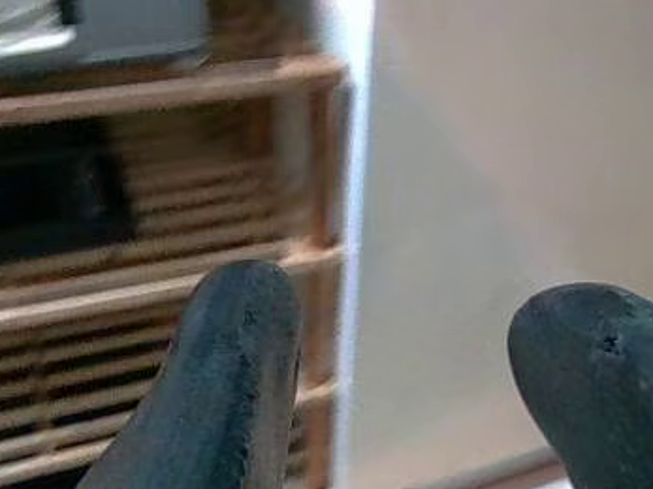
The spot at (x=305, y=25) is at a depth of 0.626 metres.
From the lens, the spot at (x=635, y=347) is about 0.074 metres away.
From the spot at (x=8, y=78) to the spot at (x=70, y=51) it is 0.043 metres.
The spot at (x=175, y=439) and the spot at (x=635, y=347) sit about 0.045 metres from each other.
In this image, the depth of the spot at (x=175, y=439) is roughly 0.064 metres.
